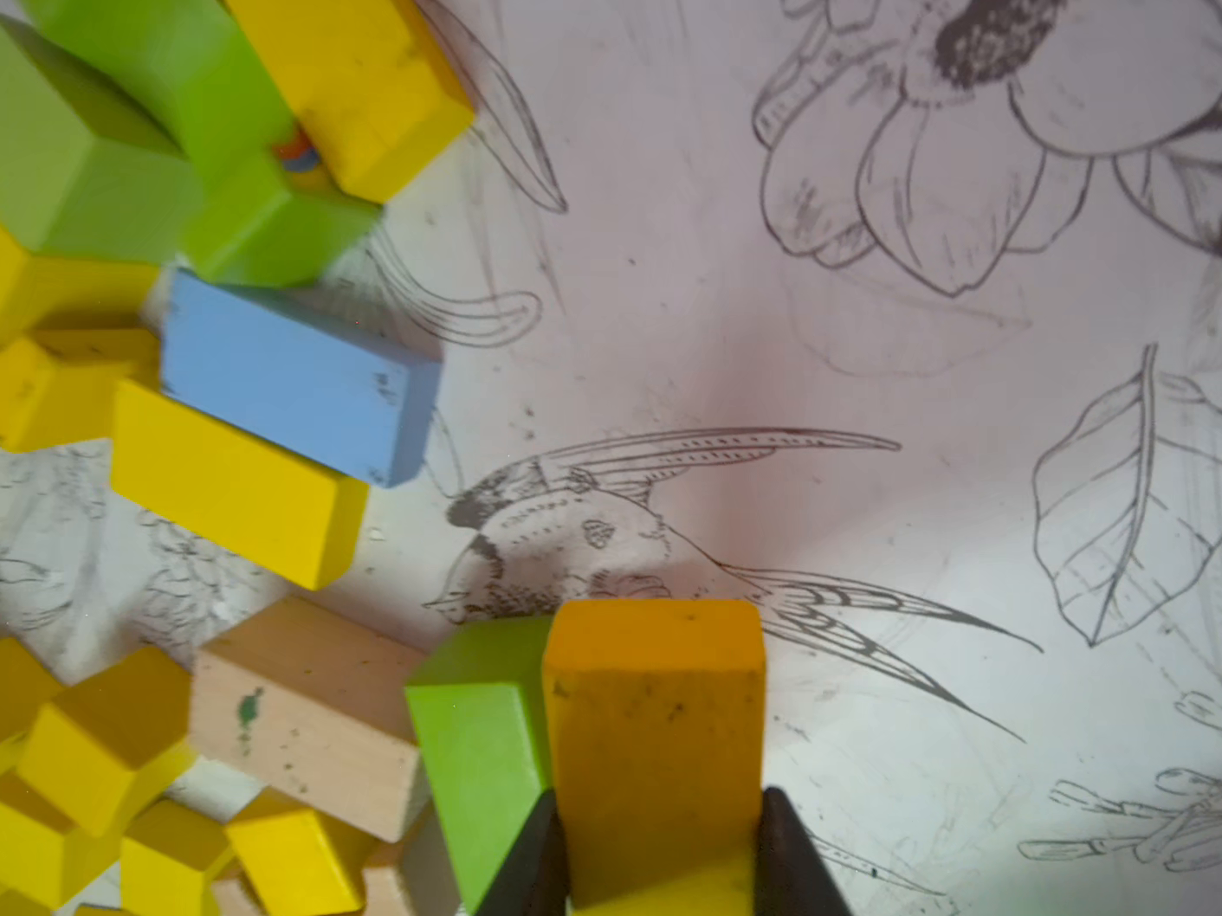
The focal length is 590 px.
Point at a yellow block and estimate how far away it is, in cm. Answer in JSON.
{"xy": [653, 669], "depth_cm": 7.7}
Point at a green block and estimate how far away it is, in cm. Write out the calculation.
Location: (53, 146)
Endpoints: (7, 229), (110, 83)
Size in pixels = sqrt((110 - 7)^2 + (229 - 83)^2) = 179 px
Physical size: about 3.6 cm
Distance = focal length * physical size / size in pixels = 590 * 3.6 / 179 = 11.9 cm
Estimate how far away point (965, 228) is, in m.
0.116
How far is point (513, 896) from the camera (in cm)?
7.2
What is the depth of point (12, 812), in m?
0.164
